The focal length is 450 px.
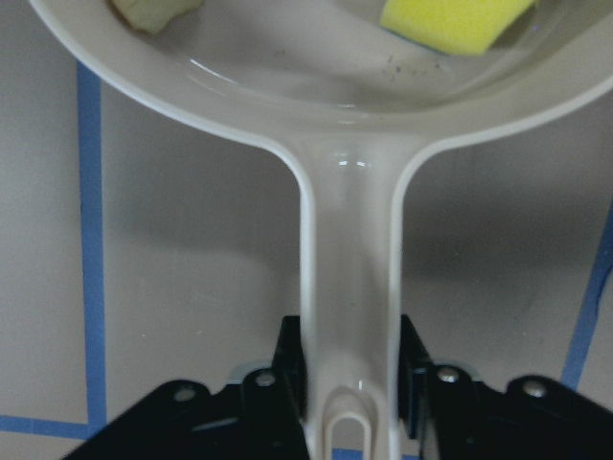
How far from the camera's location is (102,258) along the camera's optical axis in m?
0.208

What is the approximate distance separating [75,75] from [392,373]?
0.172m

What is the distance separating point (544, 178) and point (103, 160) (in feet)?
0.638

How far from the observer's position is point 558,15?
0.166m

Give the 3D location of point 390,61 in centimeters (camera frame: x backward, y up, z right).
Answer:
(-17.4, 6.5, 3.0)

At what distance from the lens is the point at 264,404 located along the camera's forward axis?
0.096 metres

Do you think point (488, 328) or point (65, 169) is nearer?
point (65, 169)

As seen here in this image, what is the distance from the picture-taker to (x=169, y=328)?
0.218 m

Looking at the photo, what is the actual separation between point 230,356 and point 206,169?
0.093 m

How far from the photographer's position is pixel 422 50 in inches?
6.74

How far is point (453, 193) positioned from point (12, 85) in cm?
19.5

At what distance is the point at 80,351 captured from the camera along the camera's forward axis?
0.221m

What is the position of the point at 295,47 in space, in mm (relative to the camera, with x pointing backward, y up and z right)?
(-175, 71, -7)

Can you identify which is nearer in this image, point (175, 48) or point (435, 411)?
point (435, 411)

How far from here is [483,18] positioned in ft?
0.487

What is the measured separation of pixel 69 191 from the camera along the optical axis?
0.200 metres

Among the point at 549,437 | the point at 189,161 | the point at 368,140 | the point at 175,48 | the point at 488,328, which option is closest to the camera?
the point at 549,437

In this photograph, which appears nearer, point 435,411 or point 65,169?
point 435,411

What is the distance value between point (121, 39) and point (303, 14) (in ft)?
0.219

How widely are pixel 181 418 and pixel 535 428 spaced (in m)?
0.072

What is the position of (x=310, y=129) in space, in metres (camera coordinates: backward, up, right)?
(-0.151, 0.033, -0.001)

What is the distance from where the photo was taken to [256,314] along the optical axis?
0.216 meters

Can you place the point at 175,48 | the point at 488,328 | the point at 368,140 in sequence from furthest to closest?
1. the point at 488,328
2. the point at 175,48
3. the point at 368,140
